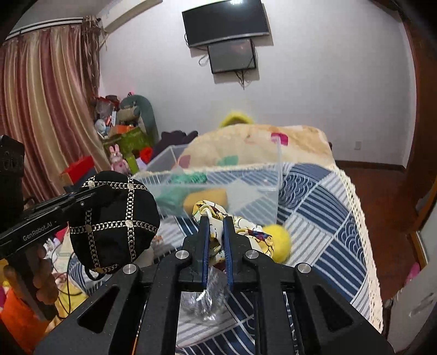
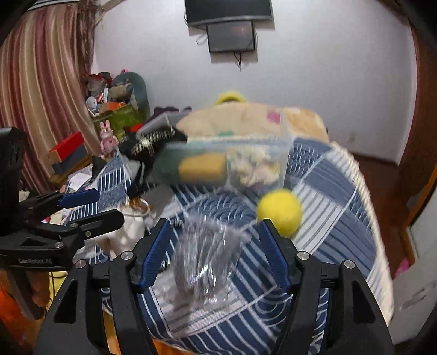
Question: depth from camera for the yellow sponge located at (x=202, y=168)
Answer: 0.219 metres.

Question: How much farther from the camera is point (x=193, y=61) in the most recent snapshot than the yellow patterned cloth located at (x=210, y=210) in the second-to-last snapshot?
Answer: 1.145 metres.

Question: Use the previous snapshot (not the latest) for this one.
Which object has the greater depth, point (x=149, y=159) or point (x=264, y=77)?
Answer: Point (x=264, y=77).

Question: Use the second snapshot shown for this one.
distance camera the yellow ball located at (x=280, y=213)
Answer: 0.150 metres.

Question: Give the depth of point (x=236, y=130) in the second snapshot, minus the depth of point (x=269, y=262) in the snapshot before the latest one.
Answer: 0.567 metres.

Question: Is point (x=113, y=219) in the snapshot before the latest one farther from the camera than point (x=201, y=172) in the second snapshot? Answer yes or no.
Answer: No.

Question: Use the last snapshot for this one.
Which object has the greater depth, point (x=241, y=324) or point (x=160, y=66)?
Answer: Point (x=160, y=66).

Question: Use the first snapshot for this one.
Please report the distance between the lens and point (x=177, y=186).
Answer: 0.239 metres.

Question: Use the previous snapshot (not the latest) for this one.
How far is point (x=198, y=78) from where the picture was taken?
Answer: 1.397 metres.

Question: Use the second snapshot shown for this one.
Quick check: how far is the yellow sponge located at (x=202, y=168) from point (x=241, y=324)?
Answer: 0.183 metres.

